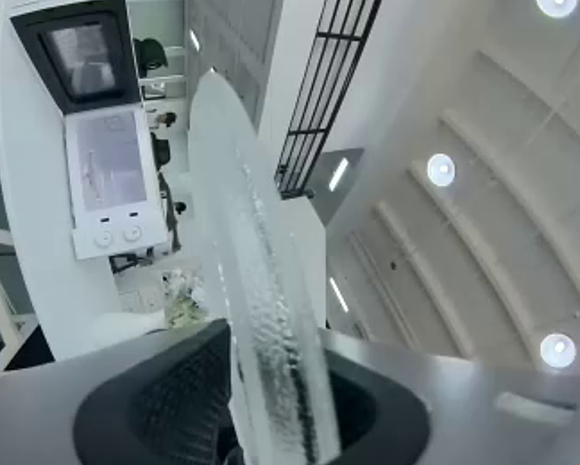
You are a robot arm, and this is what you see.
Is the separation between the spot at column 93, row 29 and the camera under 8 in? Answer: No
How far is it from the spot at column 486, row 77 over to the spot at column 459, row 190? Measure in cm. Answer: 182.3 cm
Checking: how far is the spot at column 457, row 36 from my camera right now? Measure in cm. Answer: 311.6 cm
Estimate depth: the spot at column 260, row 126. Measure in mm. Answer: 3261 mm
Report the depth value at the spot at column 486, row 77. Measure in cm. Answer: 334.6 cm
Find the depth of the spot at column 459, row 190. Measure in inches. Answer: 163.5 in
